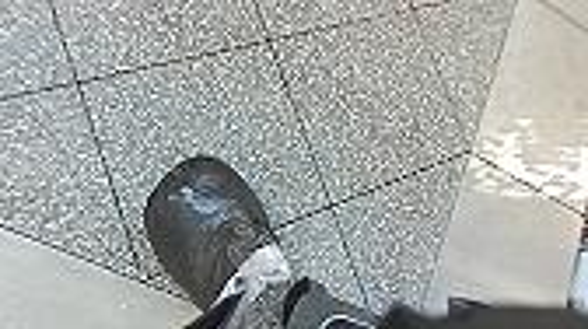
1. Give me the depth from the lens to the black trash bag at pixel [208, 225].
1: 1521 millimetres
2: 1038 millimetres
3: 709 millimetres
3
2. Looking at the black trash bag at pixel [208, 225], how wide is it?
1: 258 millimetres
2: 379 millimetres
1
